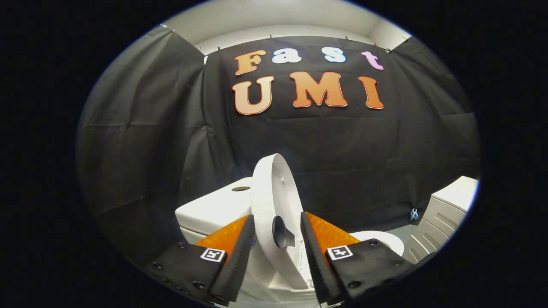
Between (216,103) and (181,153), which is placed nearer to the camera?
(181,153)

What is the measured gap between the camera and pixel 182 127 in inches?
32.58

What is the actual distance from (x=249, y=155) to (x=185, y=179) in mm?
538

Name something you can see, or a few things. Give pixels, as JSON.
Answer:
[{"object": "dark knob", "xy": [281, 232]}, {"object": "white round lid", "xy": [274, 192]}, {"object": "small pale-blue clip", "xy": [413, 214]}, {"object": "white cabinet", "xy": [432, 226]}, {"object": "black cloth wall", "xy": [150, 141]}, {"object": "white tank-like block", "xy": [214, 209]}]

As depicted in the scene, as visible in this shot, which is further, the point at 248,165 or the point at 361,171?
the point at 248,165

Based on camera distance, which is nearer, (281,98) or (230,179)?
(281,98)

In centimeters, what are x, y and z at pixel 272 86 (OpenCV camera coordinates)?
(-4.6, -64.3, 93.3)

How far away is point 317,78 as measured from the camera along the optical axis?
33.87 inches

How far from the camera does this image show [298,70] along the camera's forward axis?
2.869ft

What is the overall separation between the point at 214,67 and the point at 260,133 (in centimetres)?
91.1

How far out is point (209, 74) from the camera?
931mm

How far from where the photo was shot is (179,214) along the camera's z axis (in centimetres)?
17.4

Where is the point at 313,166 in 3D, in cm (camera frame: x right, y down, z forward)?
(23.5, 5.1, 94.5)

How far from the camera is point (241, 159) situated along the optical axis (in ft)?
3.551

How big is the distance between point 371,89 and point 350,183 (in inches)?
34.52

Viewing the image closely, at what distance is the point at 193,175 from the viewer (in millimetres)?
905

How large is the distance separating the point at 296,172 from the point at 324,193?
10.85 inches

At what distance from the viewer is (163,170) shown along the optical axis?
2.311 ft
